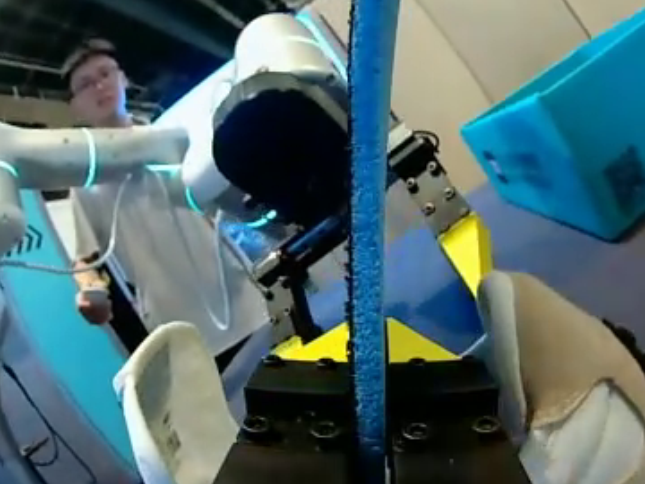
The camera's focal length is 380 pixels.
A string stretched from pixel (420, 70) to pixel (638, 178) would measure 186.9cm.
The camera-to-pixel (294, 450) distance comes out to 6.9cm.
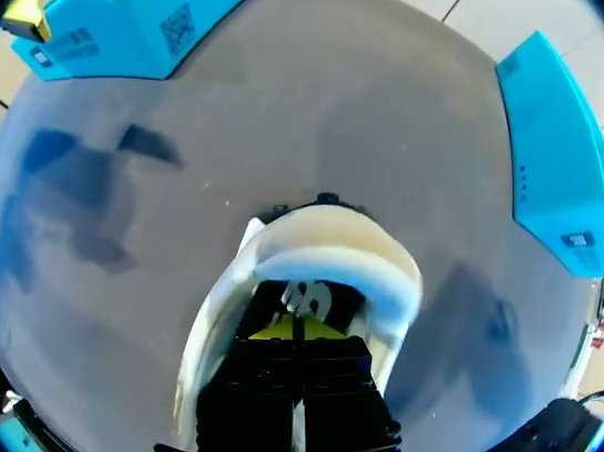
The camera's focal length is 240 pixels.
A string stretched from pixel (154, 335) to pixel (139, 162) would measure 14.5cm.
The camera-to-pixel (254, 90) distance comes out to 17.6cm.
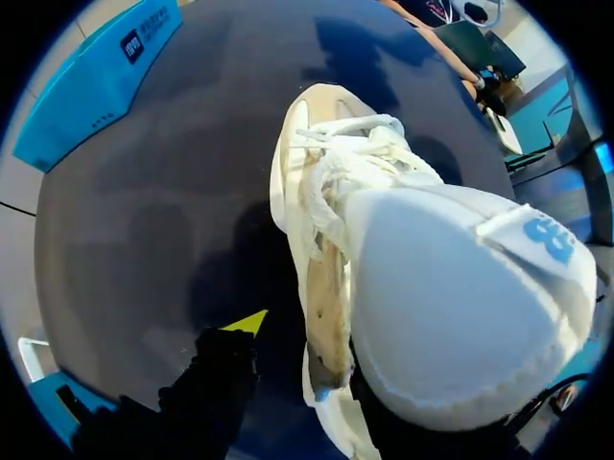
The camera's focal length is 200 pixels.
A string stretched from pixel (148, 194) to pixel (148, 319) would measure 12.4cm.
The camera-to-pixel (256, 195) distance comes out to 16.8cm.
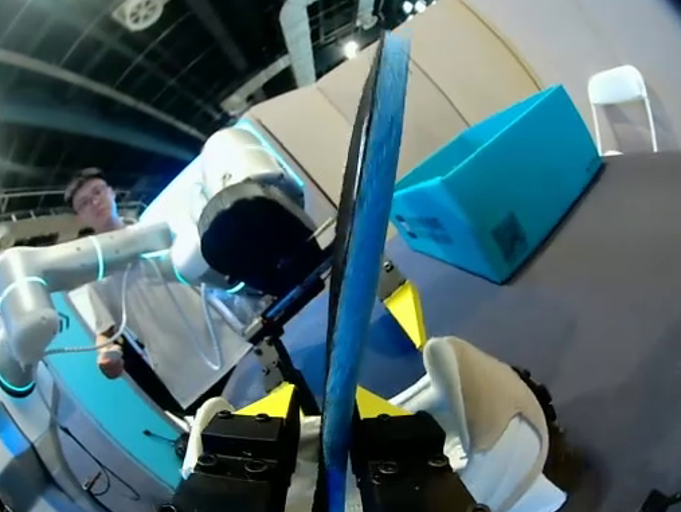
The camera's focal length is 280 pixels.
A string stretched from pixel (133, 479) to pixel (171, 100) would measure 533.1cm.
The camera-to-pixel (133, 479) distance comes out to 119.0cm.
